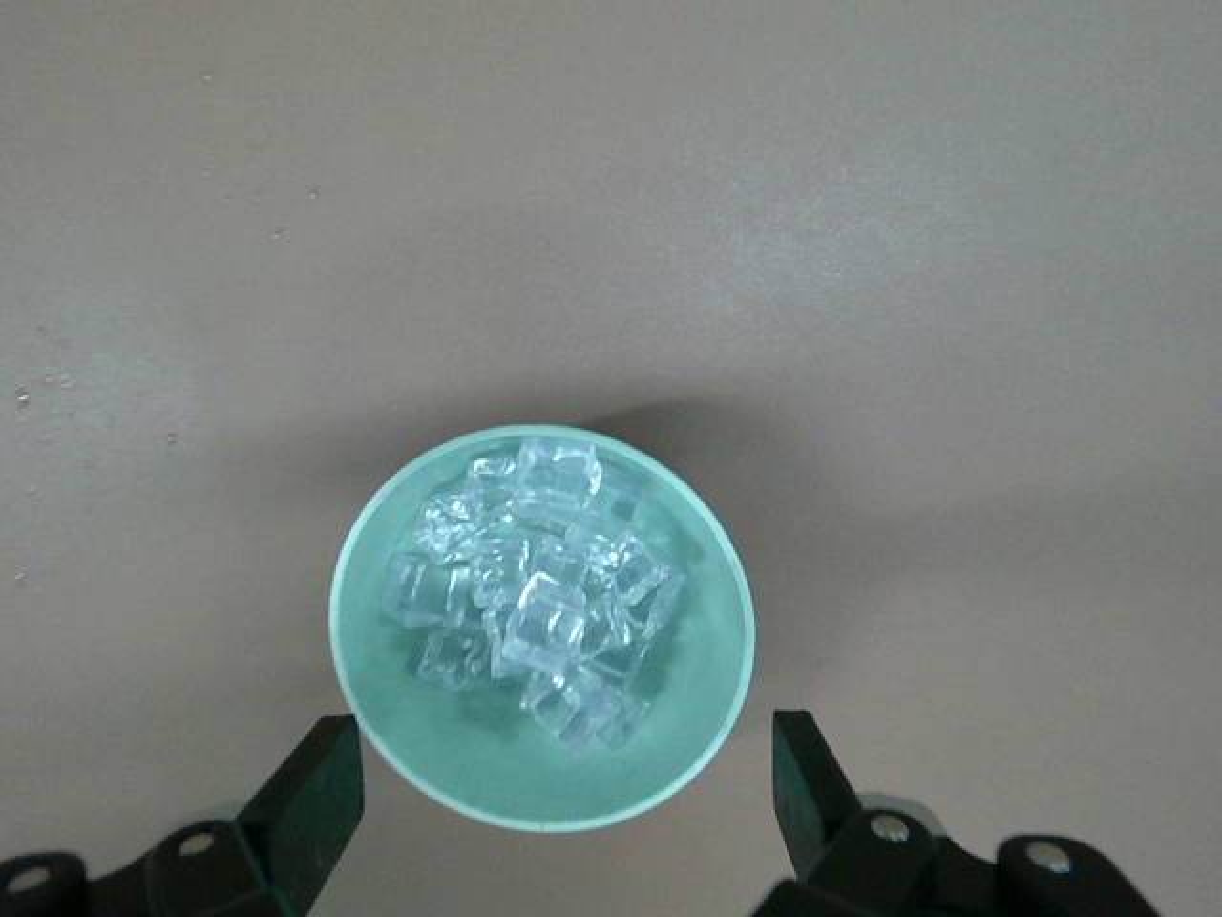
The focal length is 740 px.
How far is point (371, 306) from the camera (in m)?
0.271
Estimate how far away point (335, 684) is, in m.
0.298
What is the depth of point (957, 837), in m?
0.291
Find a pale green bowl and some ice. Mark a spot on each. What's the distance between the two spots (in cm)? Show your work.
Pale green bowl: at (468, 749), depth ≈ 26.0 cm
Ice: at (545, 625), depth ≈ 25.6 cm
Offset in the image plane ≈ 5.3 cm
Depth offset = 26.0 - 25.6 = 0.4 cm
Straight-line distance = √(offset in the image plane² + depth offset²) = √(5.3² + 0.4²) = 5.3 cm
